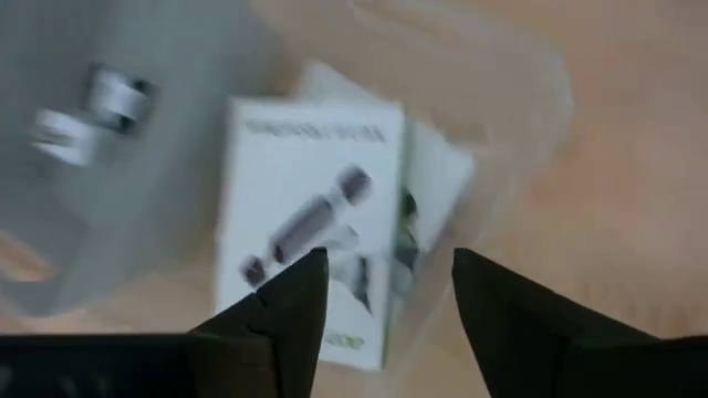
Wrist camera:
Q1. Say which is more distant from the camera: the point at x=415, y=377 or the point at x=631, y=260.
A1. point at x=415, y=377

Q2. How far off is the point at x=303, y=20 from whoever took this picture in mm? Just the number.
A2. 211

Q3. Estimate the distance from the camera to the point at x=682, y=29. Report lengths in mm. Just the number.
A3. 168

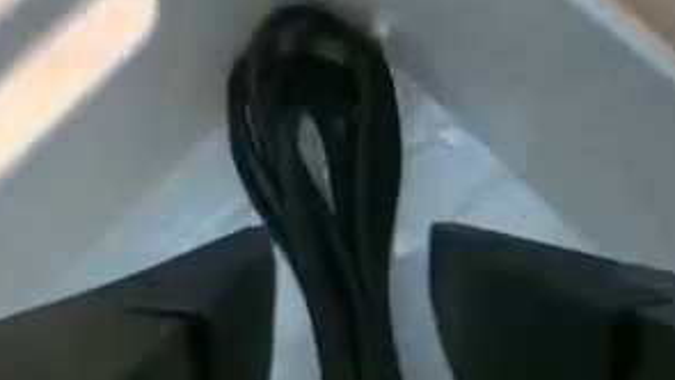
Q4. Say which is more distant from the camera: the point at x=493, y=358 or the point at x=220, y=49.
A4. point at x=220, y=49

Q5. How far off is the point at x=573, y=275 from whoever took this picture in mm? Just the number.
A5. 76

Q6. Estimate the distance from the camera to the point at x=467, y=147. Report lengths in mm. Just the number.
A6. 185

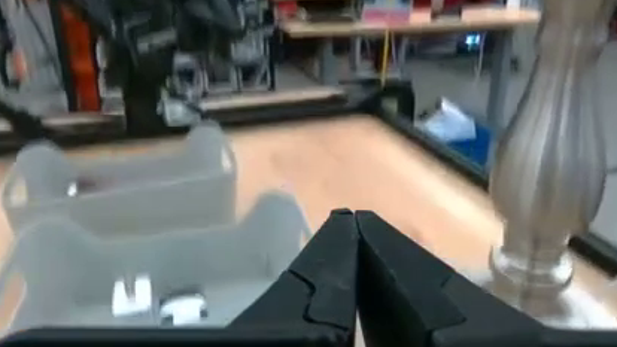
Q7. Say which is more distant from the camera: the point at x=154, y=124 or the point at x=73, y=46.
A7. point at x=73, y=46

Q8. How far off is the point at x=333, y=228 from whoever took this picture in mm? Just the number.
A8. 94

Q9. Estimate the distance from the camera to the point at x=3, y=143. Report lengths in mm. Just the number.
A9. 640

